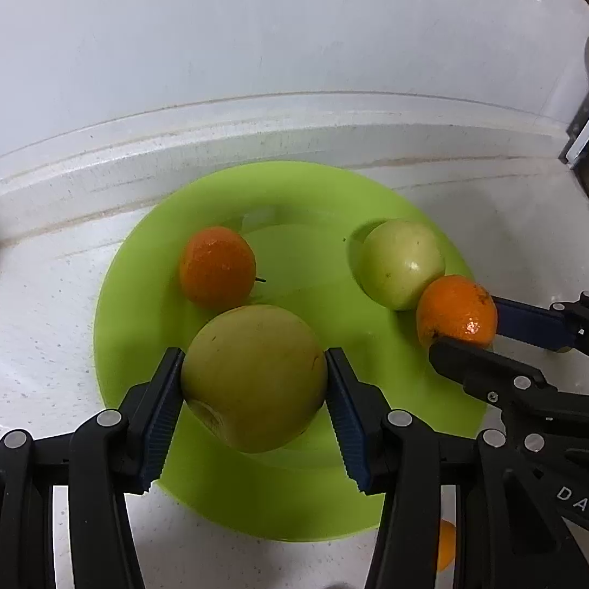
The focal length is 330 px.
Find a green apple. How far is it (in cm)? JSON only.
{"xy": [256, 366], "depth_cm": 9.1}
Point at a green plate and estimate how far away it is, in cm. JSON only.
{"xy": [304, 219], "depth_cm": 20.7}
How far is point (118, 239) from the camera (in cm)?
20.3
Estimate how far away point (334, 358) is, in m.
0.105
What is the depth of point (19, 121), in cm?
14.6
